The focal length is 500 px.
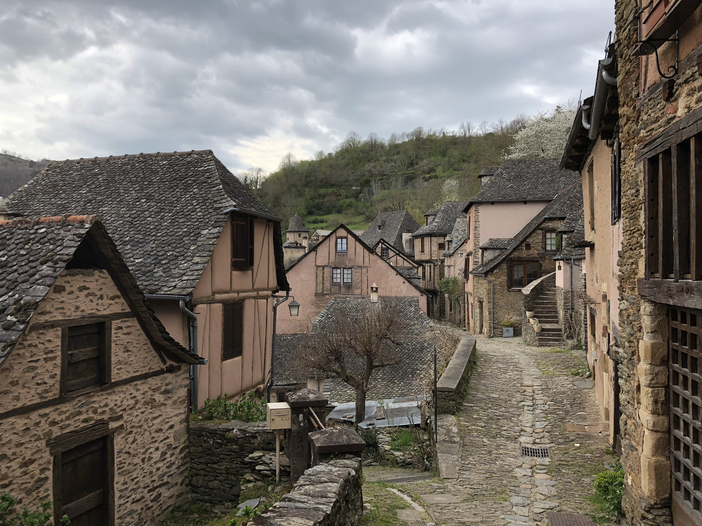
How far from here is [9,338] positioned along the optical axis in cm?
586

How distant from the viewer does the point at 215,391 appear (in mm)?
11156

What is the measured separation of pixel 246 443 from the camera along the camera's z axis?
8.69 m

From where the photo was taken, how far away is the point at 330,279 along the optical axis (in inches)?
1164

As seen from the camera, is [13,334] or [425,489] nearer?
[13,334]

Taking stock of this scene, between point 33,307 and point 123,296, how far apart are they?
66.7 inches

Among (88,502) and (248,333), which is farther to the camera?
(248,333)

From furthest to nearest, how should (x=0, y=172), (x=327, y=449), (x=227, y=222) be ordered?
(x=0, y=172), (x=227, y=222), (x=327, y=449)

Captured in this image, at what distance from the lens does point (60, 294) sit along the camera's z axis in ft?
22.5

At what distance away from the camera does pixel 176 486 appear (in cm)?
881

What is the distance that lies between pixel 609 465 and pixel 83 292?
8478 mm

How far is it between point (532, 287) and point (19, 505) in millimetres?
22093

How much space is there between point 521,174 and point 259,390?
75.5 ft

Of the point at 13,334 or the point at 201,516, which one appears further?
the point at 201,516

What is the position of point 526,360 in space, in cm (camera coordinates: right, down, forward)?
(611, 342, 1752)

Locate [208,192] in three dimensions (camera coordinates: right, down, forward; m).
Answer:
(-3.48, -1.73, 12.25)

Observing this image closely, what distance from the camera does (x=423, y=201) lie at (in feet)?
215

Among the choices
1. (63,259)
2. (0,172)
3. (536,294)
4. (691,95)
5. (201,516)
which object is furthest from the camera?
(0,172)

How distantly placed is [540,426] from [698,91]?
7.99m

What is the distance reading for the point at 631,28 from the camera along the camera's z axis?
5598mm

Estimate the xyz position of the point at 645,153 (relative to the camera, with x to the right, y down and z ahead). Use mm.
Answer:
(3031, -1130, 5164)

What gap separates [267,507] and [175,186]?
8.89 metres

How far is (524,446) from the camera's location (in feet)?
30.8
